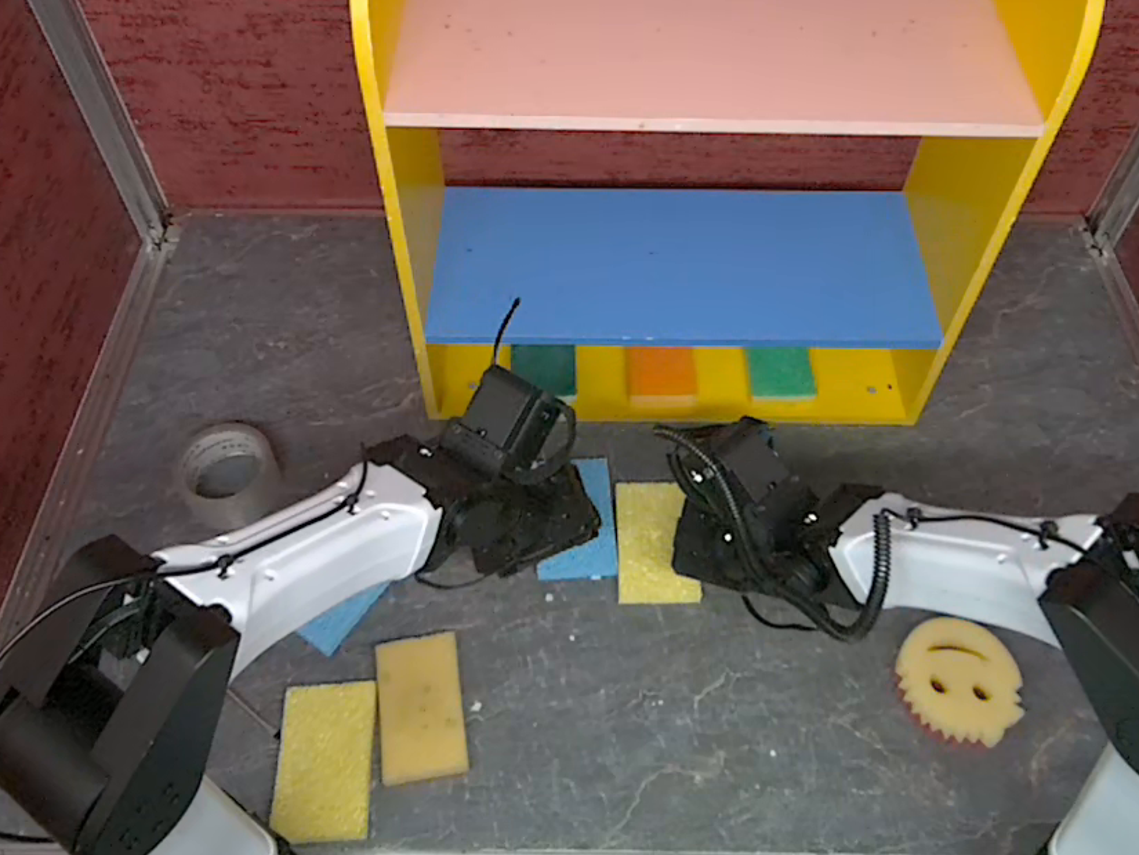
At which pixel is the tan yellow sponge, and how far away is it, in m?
(420, 692), 0.849 m
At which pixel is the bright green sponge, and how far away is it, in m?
(779, 373), 1.056 m
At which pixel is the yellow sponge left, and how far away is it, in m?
(323, 764), 0.818 m
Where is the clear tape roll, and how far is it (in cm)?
(221, 462), 100.8 cm
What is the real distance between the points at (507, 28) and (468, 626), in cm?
52.6
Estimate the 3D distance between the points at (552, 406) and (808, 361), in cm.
43.4
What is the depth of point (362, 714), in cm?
84.0
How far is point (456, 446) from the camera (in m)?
0.710
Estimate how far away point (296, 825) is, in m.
0.787
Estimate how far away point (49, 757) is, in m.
0.447
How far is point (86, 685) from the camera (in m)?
0.475
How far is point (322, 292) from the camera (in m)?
1.166
